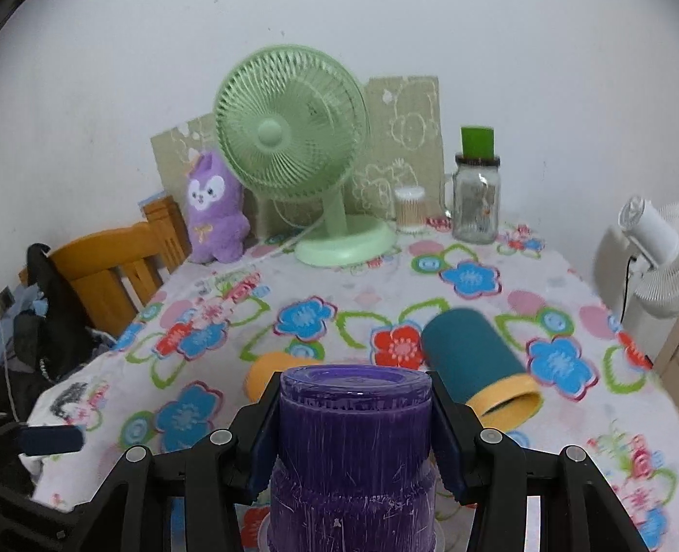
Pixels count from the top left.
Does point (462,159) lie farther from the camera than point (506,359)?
yes
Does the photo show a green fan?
yes
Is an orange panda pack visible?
no
